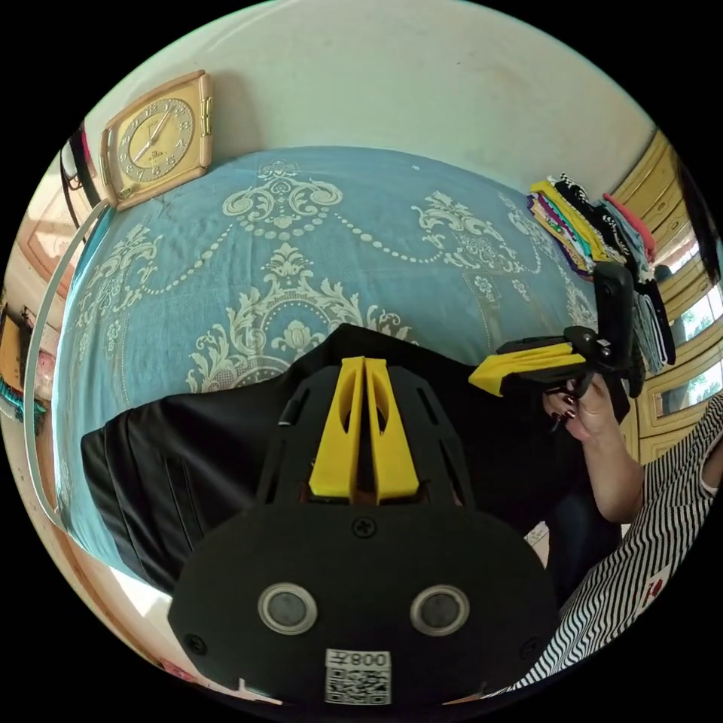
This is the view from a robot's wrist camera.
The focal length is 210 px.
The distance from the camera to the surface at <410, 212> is 47.2 centimeters.
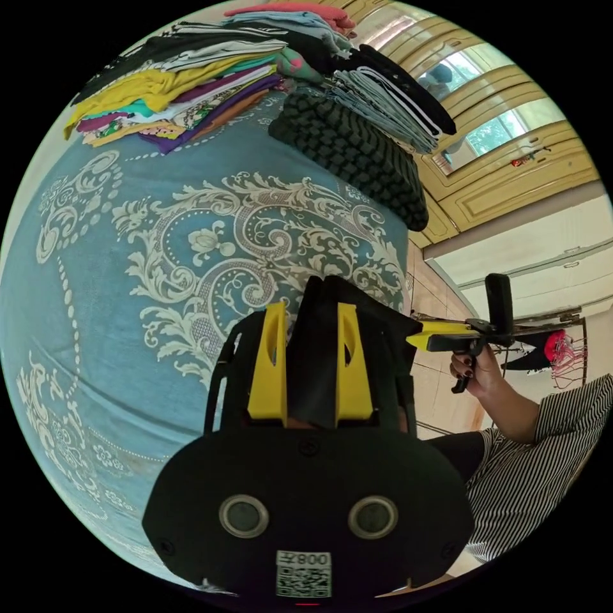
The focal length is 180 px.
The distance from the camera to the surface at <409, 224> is 56.3 centimeters.
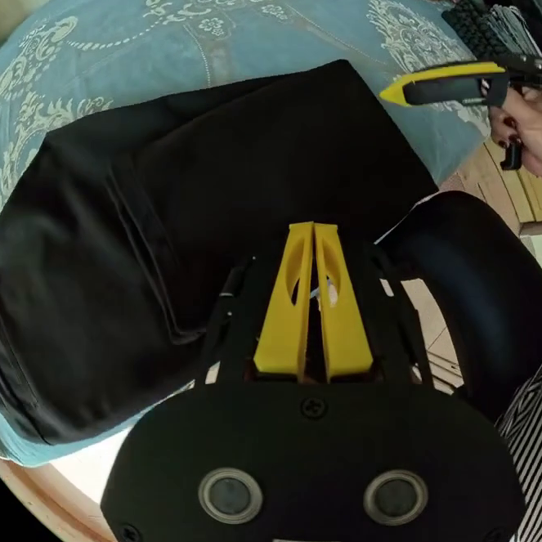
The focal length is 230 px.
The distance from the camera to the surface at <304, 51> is 31.6 centimeters.
